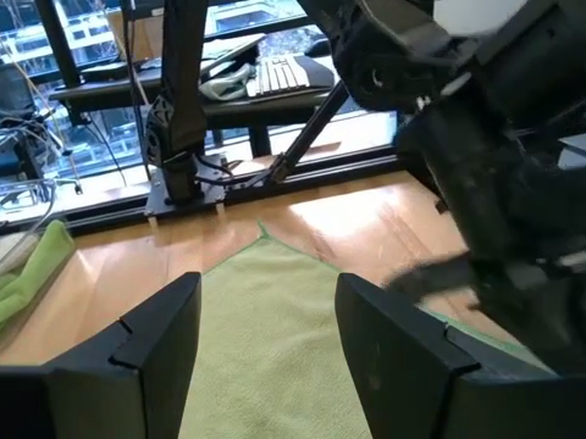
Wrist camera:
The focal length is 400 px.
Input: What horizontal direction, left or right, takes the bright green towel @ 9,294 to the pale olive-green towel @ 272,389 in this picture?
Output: Right.
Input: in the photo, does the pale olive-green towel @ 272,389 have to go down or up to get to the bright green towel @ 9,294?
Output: Up.
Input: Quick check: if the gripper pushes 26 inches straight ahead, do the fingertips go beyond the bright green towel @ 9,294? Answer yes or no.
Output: Yes.
